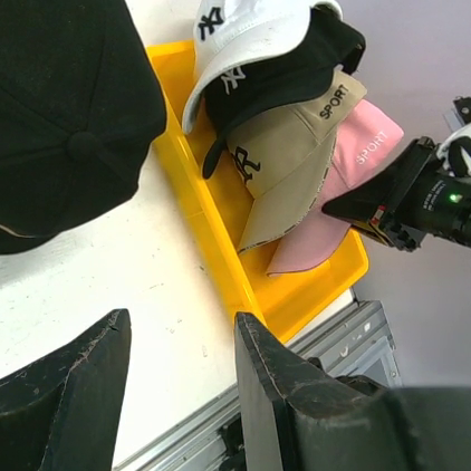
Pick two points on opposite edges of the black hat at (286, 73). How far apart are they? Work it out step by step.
Physical size ≈ 18.7 cm
Opposite edges: (214, 126), (351, 27)
Apparent size = √((351 - 214)² + (126 - 27)²) = 169 px
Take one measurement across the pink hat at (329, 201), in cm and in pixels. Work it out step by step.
Physical size ≈ 20.8 cm
Opposite edges: (289, 271), (382, 111)
Apparent size = √((382 - 289)² + (271 - 111)²) = 185 px
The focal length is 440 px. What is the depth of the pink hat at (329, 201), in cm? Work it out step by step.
Distance from the camera = focal length · physical size / apparent size = 440 · 20.8 / 185 = 49.5 cm
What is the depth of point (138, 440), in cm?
47.4
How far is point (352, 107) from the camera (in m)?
0.470
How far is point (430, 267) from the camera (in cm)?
68.0
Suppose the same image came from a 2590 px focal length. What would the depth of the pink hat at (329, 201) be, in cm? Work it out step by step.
Distance from the camera = focal length · physical size / apparent size = 2590 · 20.8 / 185 = 291.2 cm
